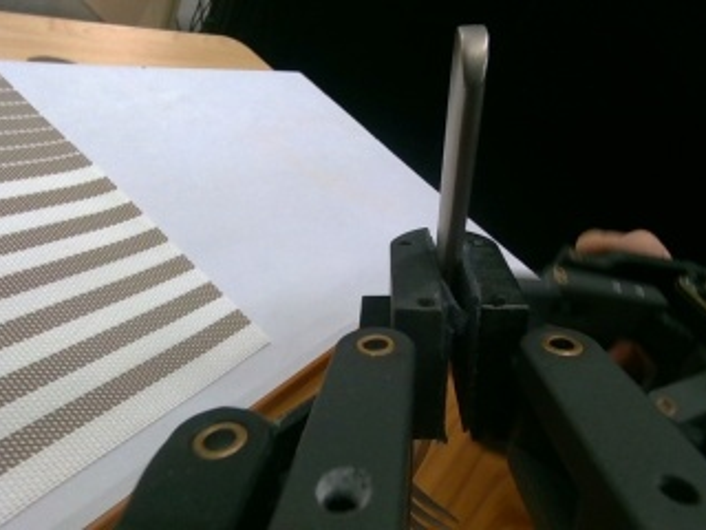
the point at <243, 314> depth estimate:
27.0 cm
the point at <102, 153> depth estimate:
31.0 cm
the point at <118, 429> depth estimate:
19.9 cm
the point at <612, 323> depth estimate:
16.1 cm
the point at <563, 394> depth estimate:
6.1 cm
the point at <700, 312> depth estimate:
15.4 cm
